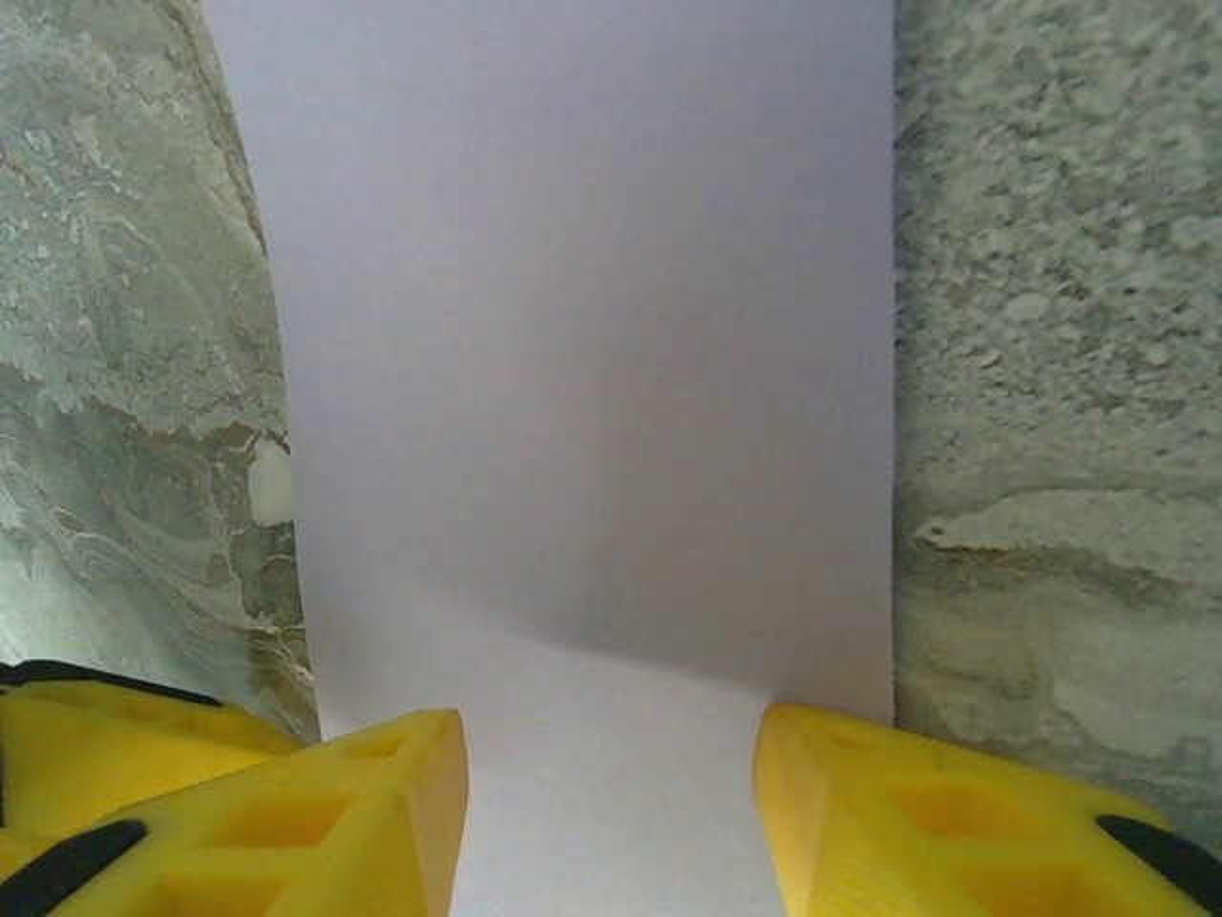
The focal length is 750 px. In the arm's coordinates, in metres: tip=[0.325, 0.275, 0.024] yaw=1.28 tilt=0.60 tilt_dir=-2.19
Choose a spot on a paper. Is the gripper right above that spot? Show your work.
Paper: pixel (579, 237)
Spot straight below the gripper: (657, 707)
Error right in the picture: about -0.009 m
Error up in the picture: about 0.061 m
Picture right, in the arm's axes = (cos(yaw), sin(yaw)) = (cos(1.28), sin(1.28)) = (0.287, 0.958)
Picture up, in the arm's axes = (-sin(yaw), cos(yaw)) = (-0.958, 0.287)
Move = error right * picture right + error up * picture up = -0.009 * (0.287, 0.958) + 0.061 * (-0.958, 0.287) = (-0.061, 0.009) m
Target = tip + move = (0.325, 0.275) + (-0.061, 0.009) = (0.264, 0.284) m
Distance to move = sqrt((-0.061)^2 + 0.009^2) = 0.062 m
Lined up (within 0.02 m)? 0.062 >= 0.02, so no
